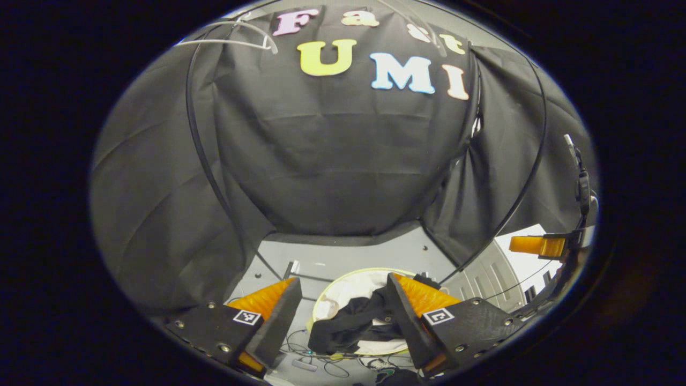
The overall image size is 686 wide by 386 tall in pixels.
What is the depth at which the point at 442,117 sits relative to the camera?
26.8cm

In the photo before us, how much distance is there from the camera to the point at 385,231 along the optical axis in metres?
0.498

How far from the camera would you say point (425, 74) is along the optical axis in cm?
21.2

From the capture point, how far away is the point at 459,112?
0.253 m

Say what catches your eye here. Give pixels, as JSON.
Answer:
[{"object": "grey floor", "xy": [343, 252]}, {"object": "black cloth wall", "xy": [343, 160]}, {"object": "laundry hamper", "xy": [343, 275]}, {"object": "white wire hanger", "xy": [236, 42]}, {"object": "black clothes", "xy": [353, 324]}]
